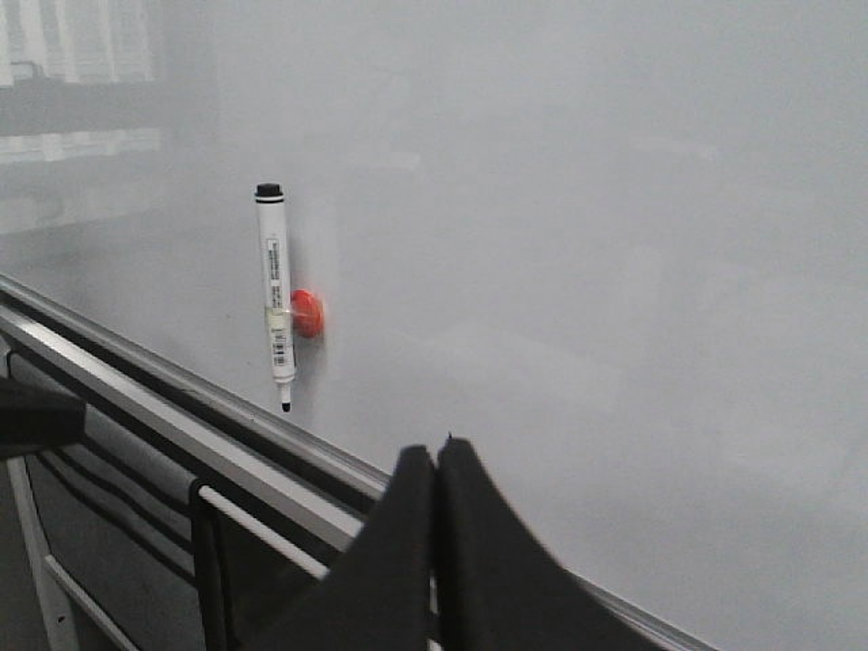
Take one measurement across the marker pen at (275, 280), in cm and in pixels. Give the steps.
Real span ≈ 13.6 cm
Edges: (268, 183), (285, 411)
Apparent span = sqrt((285 - 268)^2 + (411 - 183)^2) = 229 px
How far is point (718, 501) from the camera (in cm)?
26.2
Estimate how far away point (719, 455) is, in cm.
25.7
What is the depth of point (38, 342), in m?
0.703
